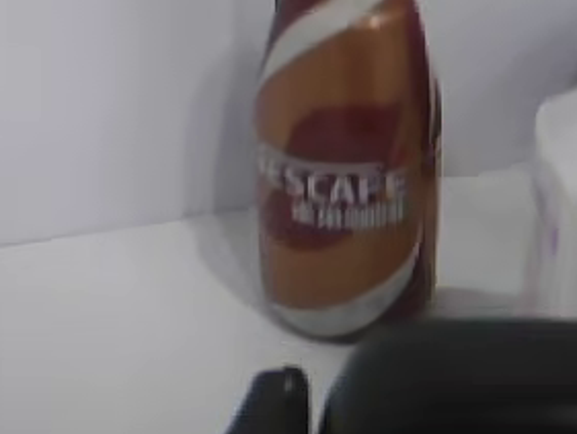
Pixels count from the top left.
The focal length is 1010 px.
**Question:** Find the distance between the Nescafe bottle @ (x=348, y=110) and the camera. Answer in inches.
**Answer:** 10.8 inches.

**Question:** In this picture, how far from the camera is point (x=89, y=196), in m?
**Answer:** 0.365 metres.

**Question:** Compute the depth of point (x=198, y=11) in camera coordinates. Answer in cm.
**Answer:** 34.0 centimetres.

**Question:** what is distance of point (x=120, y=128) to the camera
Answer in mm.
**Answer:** 354 millimetres.

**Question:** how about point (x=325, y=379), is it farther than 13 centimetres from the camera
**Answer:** Yes.

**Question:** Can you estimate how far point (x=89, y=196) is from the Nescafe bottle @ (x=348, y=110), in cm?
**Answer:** 12.7 centimetres.

